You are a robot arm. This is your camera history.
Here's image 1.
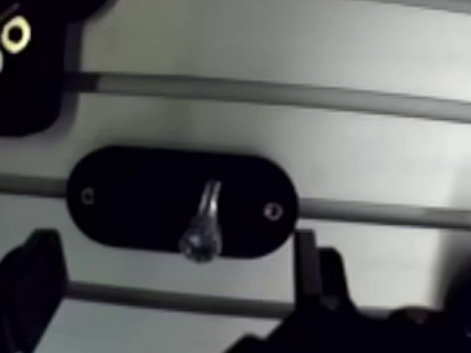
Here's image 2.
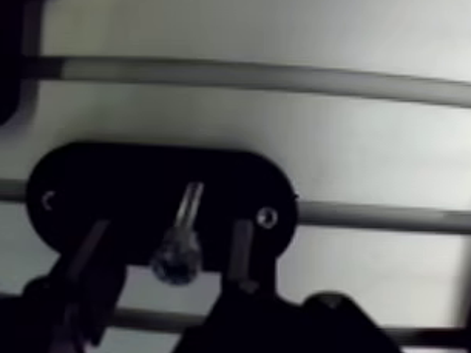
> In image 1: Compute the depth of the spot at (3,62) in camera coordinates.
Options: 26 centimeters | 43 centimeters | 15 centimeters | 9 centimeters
26 centimeters
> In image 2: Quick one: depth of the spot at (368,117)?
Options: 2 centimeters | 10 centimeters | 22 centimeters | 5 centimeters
22 centimeters
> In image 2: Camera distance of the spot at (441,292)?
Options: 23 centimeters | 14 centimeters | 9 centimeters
23 centimeters
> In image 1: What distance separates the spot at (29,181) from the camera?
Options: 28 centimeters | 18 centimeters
28 centimeters
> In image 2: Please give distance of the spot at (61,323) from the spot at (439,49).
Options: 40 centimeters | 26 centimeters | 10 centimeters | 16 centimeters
16 centimeters
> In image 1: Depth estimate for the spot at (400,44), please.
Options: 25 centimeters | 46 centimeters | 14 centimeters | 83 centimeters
25 centimeters
